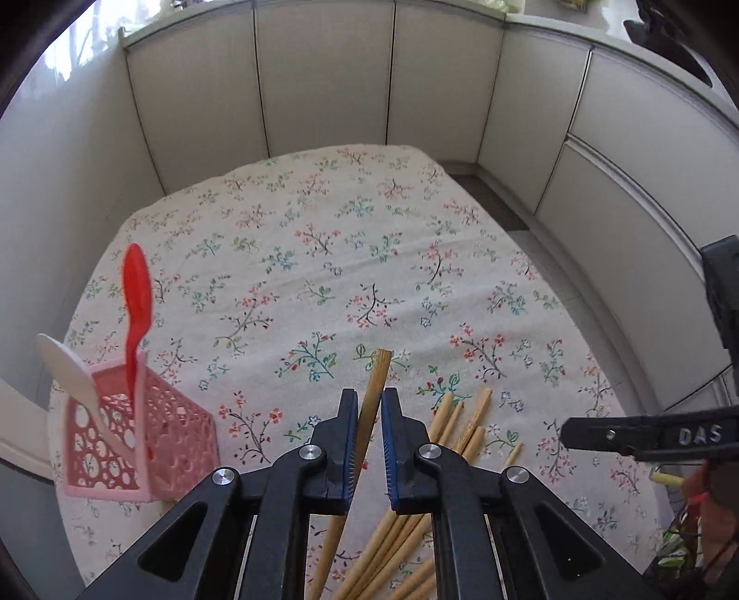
1. Depth reading at the pink basket near x=139, y=443? (in cm)
8.9 centimeters.
2. Depth reading at the spot at x=482, y=265? (in cm)
30.4 centimeters.
3. Depth reading at the spot at x=212, y=278? (in cm)
28.0 centimeters.
4. Depth reading at the spot at x=366, y=179? (in cm)
39.3 centimeters.
5. Depth reading at the spot at x=239, y=507? (in cm)
6.2 centimeters.
